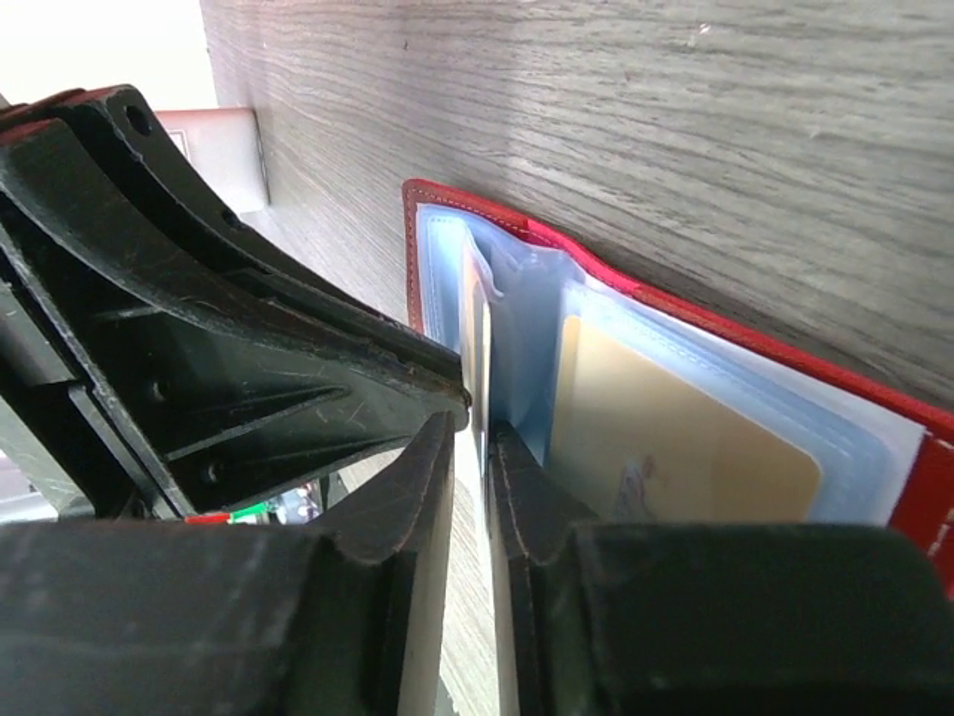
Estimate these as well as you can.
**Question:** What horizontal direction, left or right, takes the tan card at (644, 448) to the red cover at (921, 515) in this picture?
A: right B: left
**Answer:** A: right

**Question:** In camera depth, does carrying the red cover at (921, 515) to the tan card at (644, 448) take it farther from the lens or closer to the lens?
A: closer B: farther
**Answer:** B: farther

